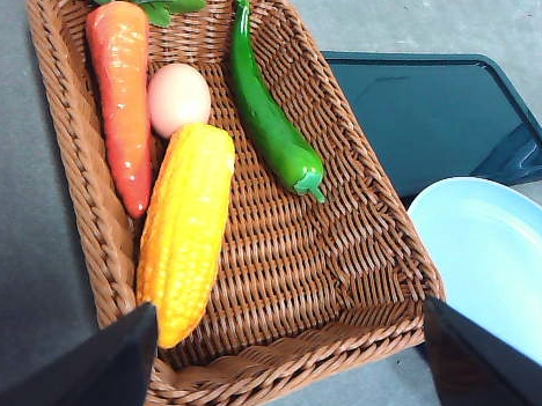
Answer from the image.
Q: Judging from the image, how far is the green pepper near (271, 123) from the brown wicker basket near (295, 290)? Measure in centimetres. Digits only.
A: 12.4
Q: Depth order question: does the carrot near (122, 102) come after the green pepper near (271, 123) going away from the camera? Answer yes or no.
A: No.
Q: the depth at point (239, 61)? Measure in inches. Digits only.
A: 16.1
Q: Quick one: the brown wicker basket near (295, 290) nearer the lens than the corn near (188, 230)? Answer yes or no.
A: No.
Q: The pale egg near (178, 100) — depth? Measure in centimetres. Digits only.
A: 35.1
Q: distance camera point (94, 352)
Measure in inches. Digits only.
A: 3.9
